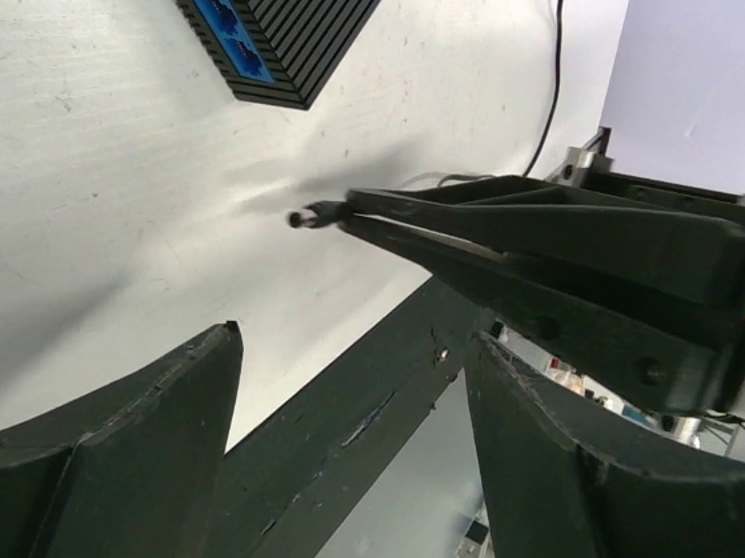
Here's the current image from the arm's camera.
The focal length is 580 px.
forward gripper travel left to the black ribbed rectangular switch box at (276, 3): 6.2cm
required lateral move for the black ribbed rectangular switch box: Left
